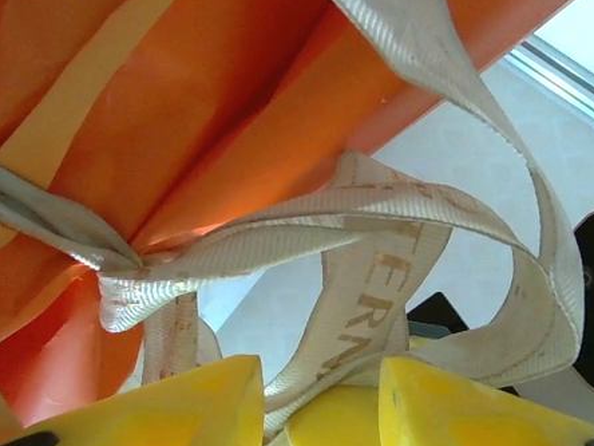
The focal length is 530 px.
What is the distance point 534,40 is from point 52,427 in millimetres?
732

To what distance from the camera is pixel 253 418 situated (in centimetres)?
8.9

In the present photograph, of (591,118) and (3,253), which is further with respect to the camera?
(591,118)

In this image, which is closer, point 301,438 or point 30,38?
point 30,38

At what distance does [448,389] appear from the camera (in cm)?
7.7

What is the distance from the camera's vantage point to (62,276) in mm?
88

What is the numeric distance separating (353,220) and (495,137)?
643mm

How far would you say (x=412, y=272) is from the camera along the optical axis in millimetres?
101

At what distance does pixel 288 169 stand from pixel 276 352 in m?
0.585

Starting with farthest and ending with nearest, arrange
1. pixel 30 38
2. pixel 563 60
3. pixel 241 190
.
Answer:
pixel 563 60 → pixel 241 190 → pixel 30 38

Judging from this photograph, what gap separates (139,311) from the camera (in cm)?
9.2

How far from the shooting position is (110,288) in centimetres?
8.7

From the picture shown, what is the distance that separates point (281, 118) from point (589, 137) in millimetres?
695

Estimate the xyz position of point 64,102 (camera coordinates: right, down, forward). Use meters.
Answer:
(-0.032, -0.017, 0.073)

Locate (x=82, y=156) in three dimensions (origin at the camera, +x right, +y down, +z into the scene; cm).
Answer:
(-3.3, -1.0, 8.1)

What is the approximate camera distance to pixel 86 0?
0.231 ft

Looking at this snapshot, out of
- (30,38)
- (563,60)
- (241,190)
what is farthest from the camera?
(563,60)

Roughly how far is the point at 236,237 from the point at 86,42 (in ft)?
0.117

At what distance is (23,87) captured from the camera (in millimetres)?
73

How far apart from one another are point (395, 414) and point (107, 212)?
0.056 metres

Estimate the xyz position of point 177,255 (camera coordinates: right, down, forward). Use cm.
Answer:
(-2.1, 0.6, 9.4)

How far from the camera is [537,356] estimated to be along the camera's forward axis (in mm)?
106
